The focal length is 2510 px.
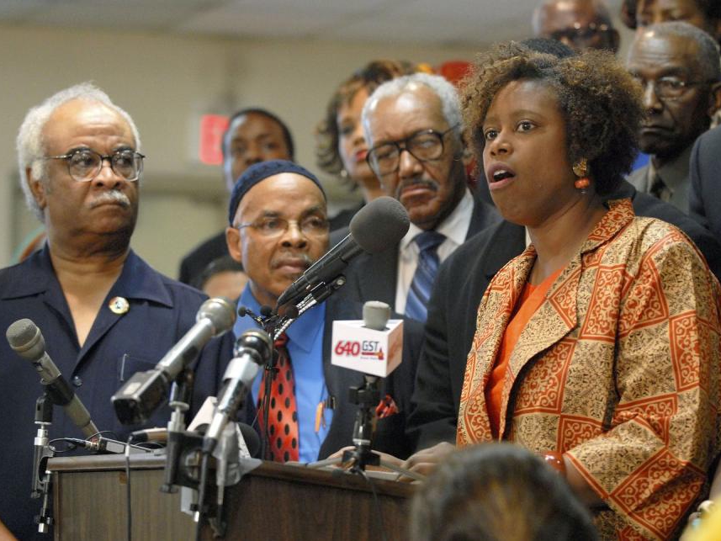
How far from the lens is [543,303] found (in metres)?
6.17

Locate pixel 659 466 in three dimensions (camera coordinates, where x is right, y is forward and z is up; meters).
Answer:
(0.66, 5.54, -0.43)

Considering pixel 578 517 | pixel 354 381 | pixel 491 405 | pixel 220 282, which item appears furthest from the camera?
pixel 220 282

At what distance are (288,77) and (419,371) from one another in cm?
1371

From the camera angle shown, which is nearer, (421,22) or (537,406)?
(537,406)

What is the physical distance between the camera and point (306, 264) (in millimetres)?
8141

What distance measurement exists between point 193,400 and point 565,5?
3.99 meters

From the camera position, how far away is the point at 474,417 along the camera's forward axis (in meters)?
6.14

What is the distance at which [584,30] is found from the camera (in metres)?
10.6

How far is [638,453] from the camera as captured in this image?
5.52 metres

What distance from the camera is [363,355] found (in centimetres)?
523

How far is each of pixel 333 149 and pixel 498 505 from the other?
8.53 metres

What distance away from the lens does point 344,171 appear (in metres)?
11.5

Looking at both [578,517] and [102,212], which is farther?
[102,212]

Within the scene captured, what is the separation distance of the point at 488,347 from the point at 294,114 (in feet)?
48.5

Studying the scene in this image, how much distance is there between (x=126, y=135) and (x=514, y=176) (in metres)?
1.95

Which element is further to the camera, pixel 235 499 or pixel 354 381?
pixel 354 381

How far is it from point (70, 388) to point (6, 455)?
1196 mm

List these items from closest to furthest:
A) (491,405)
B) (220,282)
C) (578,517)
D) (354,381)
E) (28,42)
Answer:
(578,517), (491,405), (354,381), (220,282), (28,42)

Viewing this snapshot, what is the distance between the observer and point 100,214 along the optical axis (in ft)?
25.5

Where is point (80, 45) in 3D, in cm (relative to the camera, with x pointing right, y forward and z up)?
(-222, 1991, 179)

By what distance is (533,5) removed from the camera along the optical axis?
1870cm

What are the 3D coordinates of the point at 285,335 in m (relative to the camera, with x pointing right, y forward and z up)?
(-0.23, 7.75, -0.20)
